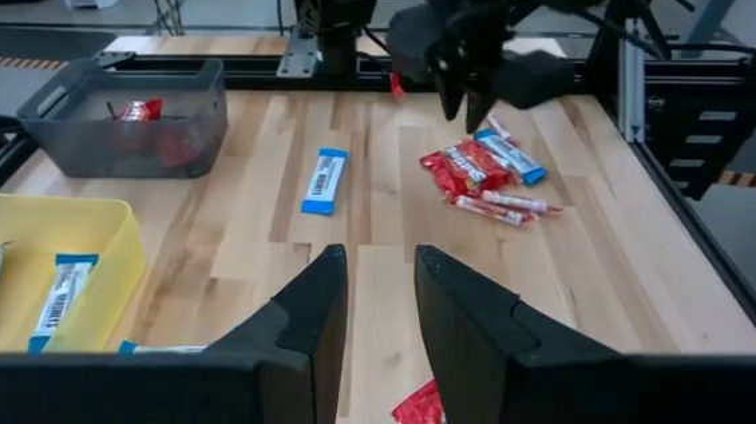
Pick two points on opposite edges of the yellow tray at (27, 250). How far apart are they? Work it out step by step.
True size ≈ 12.4 cm
Edges: (27, 197), (27, 344)
Apparent size = 344 - 197 = 147 px
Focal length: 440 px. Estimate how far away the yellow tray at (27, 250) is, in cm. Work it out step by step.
Depth = focal length × true size / apparent size = 440 × 12.4 / 147 = 37.1 cm
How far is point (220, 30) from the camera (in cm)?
278.0
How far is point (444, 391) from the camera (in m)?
0.08
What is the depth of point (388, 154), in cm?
51.2
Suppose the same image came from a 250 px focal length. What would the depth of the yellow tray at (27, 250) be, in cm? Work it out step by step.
Depth = focal length × true size / apparent size = 250 × 12.4 / 147 = 21.1 cm
